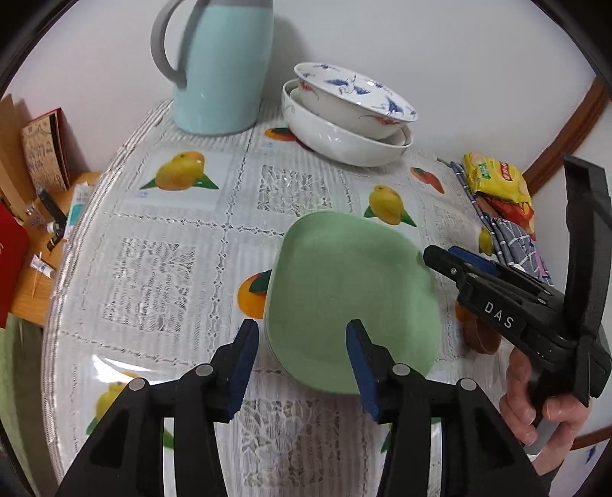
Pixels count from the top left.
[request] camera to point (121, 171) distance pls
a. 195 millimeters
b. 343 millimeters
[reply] a
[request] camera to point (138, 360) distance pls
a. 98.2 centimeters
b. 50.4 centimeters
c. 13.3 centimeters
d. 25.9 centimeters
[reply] c
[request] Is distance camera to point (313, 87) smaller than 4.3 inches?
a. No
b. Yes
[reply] a
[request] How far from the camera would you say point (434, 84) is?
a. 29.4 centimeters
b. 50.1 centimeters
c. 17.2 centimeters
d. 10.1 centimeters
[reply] a
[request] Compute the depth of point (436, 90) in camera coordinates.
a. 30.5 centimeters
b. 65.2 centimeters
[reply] a
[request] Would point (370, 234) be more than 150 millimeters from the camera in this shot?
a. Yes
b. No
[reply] a
